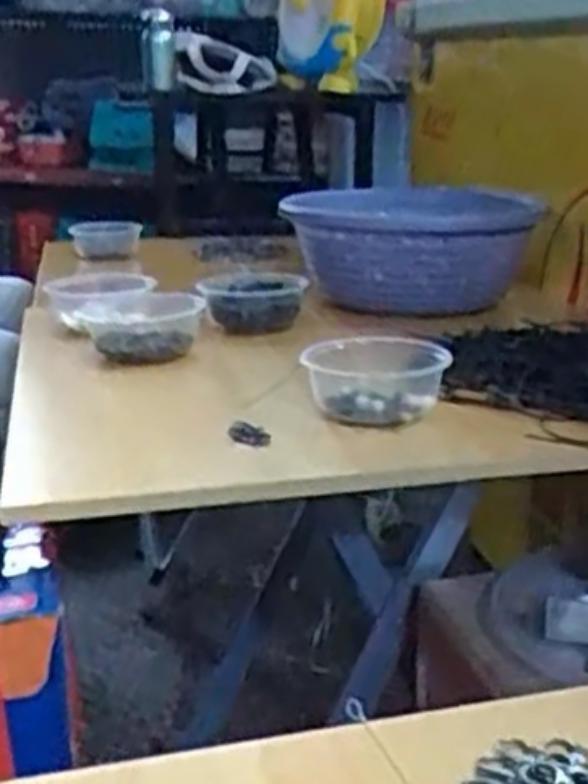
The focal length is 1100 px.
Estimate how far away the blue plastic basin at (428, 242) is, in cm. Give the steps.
Opposite edges: (278, 212), (547, 212)
Real span ≈ 29.5 cm
Span in the image = 547 − 278 = 269 px
Distance = focal length × real span ÷ span in the image = 1100 × 29.5 ÷ 269 = 120.6 cm
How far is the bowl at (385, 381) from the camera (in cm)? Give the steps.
Opposite edges: (298, 359), (453, 359)
Real span ≈ 12.0 cm
Span in the image = 453 − 298 = 155 px
Distance = focal length × real span ÷ span in the image = 1100 × 12.0 ÷ 155 = 85.2 cm
